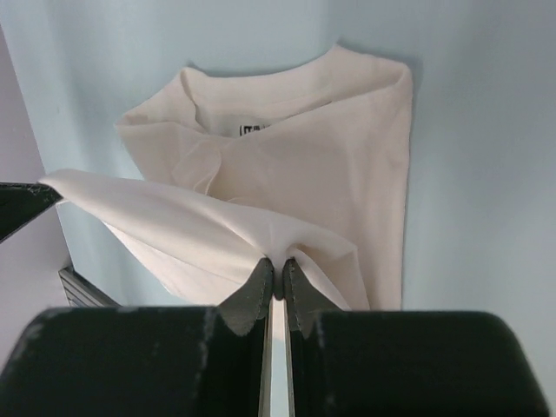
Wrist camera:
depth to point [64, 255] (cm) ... 67.8
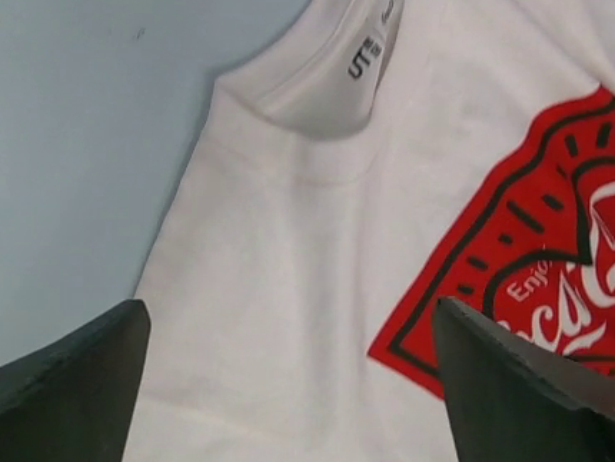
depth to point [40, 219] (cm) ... 28.9
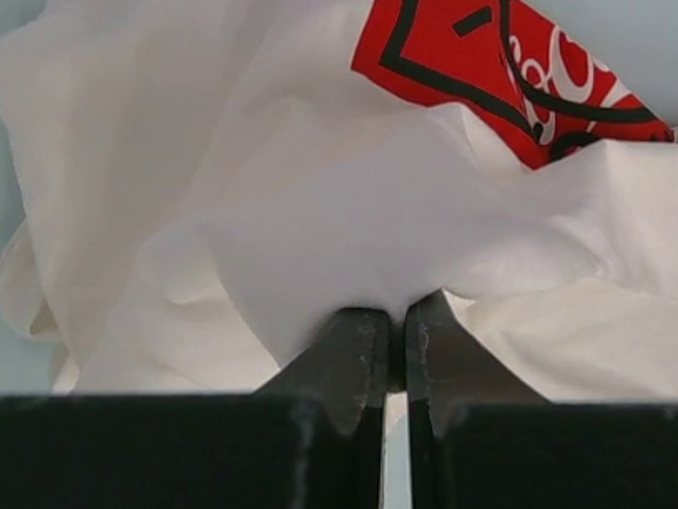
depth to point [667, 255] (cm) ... 30.8
